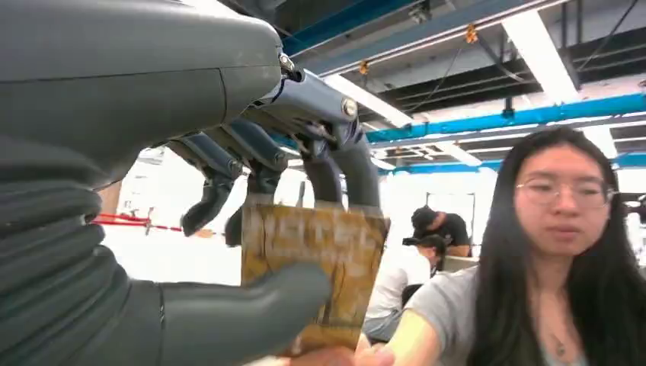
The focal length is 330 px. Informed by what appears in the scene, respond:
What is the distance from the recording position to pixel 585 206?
1.700ft

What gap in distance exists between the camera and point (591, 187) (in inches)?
20.42

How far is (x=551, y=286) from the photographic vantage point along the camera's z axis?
21.55 inches

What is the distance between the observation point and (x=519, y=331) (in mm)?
521

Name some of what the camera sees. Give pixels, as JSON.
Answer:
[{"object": "card", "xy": [320, 260]}]

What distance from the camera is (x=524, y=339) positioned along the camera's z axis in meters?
0.516
